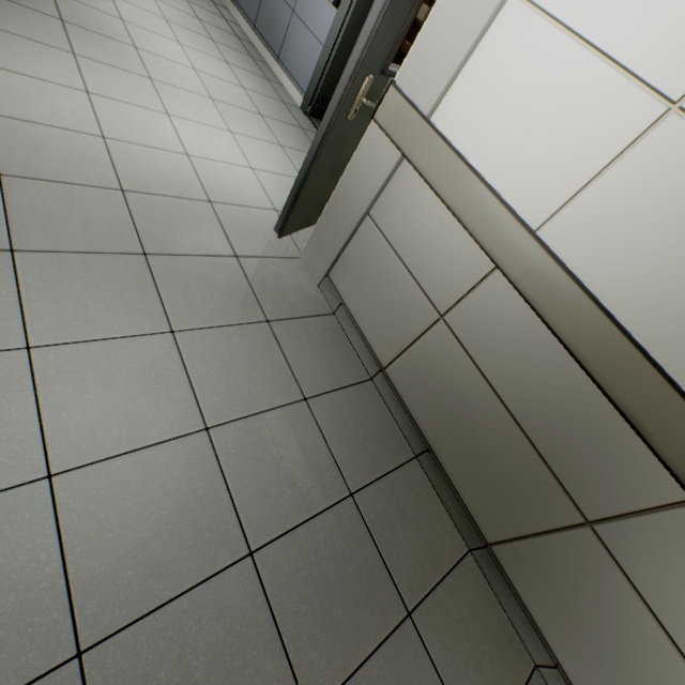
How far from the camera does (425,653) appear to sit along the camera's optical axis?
1.34m

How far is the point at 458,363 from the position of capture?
1.63 m

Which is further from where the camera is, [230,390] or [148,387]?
[230,390]

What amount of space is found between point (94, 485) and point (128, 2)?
4721 millimetres

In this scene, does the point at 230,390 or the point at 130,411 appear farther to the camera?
the point at 230,390

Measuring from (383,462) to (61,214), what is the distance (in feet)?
6.59

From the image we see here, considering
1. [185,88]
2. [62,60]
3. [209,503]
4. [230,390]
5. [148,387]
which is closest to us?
[209,503]

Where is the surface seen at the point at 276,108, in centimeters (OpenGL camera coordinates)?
(-72, 256, -375)

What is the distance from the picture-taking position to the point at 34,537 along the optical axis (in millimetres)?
1002

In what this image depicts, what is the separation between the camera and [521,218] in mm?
1301

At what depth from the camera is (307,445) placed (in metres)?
1.60

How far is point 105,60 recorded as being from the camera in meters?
2.63

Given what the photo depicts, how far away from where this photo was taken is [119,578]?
1.04m

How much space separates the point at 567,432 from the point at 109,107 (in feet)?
10.8

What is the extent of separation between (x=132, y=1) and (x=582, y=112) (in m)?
4.65

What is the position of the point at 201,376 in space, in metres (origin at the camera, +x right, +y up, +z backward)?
(-0.63, -0.15, -1.54)

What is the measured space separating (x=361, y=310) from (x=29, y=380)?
5.02ft

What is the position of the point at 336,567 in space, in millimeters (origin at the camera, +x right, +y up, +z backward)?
(-23, -894, -1359)

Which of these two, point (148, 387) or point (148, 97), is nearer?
point (148, 387)

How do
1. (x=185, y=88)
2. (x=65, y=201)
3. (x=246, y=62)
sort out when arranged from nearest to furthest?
1. (x=65, y=201)
2. (x=185, y=88)
3. (x=246, y=62)

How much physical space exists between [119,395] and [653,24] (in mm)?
2136

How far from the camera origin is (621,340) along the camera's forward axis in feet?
3.67

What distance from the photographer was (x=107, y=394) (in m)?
1.31
